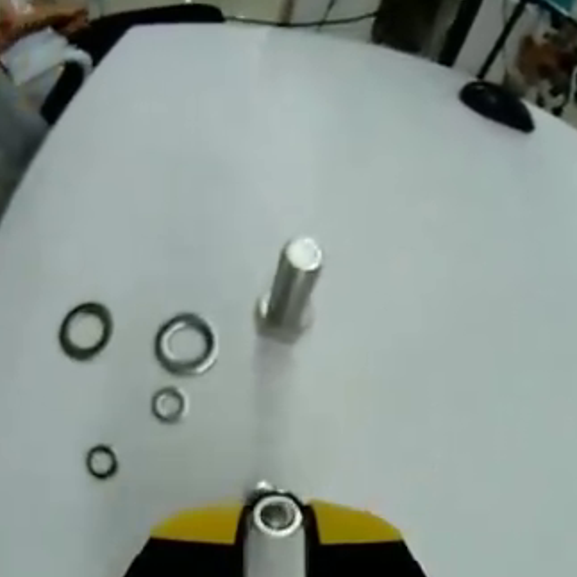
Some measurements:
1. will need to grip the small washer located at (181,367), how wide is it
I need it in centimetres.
Approximately 3.4 cm
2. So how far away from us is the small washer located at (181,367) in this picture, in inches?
Approximately 7.9 in
